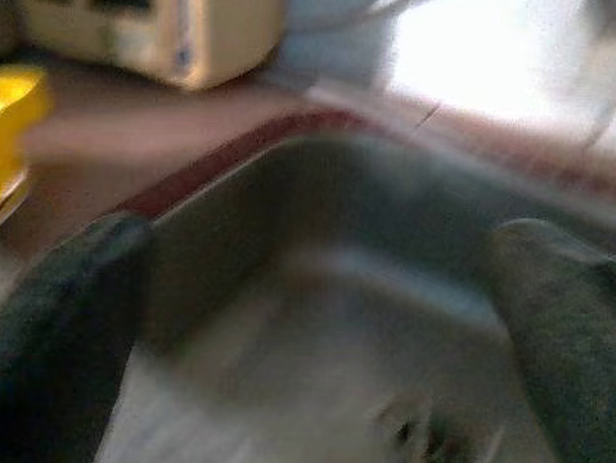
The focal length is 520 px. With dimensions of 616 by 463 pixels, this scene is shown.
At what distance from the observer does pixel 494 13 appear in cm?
43.2

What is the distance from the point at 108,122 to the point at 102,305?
0.358 m

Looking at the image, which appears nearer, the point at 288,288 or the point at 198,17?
the point at 198,17

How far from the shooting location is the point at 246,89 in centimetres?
47.3

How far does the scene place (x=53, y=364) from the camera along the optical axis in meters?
0.060

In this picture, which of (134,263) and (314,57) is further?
(314,57)

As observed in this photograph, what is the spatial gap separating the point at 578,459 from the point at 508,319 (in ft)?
0.080

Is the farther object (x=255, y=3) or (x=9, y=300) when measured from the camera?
(x=255, y=3)

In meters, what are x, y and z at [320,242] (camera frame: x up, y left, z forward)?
(-0.009, -0.011, 0.489)

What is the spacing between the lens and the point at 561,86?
0.436 m

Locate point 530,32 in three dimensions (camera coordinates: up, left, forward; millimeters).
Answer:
(165, -184, 426)

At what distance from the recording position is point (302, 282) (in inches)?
19.14

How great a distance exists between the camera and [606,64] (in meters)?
0.414

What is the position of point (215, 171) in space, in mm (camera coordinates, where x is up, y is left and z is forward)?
(44, 68, 368)

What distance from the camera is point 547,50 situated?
42.8cm

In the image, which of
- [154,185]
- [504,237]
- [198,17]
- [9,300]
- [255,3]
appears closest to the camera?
[9,300]

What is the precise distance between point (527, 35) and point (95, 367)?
0.455 m

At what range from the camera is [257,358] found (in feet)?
1.397

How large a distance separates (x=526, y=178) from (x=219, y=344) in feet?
0.894

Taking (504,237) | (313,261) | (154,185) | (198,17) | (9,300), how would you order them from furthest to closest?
(313,261) → (198,17) → (154,185) → (504,237) → (9,300)

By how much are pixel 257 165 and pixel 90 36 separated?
0.619 ft

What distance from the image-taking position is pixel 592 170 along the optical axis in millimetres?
412

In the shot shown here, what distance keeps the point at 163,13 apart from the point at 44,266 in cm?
36.6
